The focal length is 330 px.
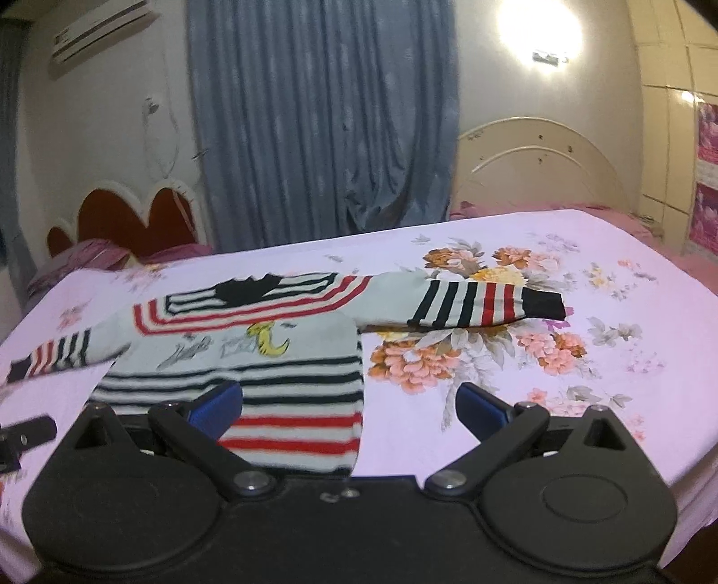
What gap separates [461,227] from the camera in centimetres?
87.4

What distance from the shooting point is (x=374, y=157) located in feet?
5.550

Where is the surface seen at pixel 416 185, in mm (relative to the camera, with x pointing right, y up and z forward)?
(344, 663, 1716)

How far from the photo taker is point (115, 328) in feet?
1.942

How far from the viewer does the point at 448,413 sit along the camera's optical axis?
0.367 m

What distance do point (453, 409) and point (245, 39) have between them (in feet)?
6.496

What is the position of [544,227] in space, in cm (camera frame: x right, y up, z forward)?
(52.9, 22.3, 80.2)

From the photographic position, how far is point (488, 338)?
476 millimetres

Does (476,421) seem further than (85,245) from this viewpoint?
No

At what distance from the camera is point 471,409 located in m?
0.116

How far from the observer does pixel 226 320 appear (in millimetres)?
595

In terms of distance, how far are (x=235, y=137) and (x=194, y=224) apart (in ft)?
1.923

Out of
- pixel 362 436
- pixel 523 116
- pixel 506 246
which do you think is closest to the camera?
pixel 362 436

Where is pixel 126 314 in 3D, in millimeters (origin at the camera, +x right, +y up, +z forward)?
(-513, -15, 638)

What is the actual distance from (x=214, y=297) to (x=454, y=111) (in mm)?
1582

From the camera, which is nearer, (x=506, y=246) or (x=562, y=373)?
(x=562, y=373)

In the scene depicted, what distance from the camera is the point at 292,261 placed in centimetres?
80.1

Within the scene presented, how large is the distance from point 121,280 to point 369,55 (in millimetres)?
1605

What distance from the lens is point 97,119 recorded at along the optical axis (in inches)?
57.44

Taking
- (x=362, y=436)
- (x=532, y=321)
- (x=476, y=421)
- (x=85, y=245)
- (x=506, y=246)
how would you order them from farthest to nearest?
(x=85, y=245), (x=506, y=246), (x=532, y=321), (x=362, y=436), (x=476, y=421)

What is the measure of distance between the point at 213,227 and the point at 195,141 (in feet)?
1.796

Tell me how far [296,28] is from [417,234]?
1.466m

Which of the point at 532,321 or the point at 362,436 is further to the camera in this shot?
the point at 532,321
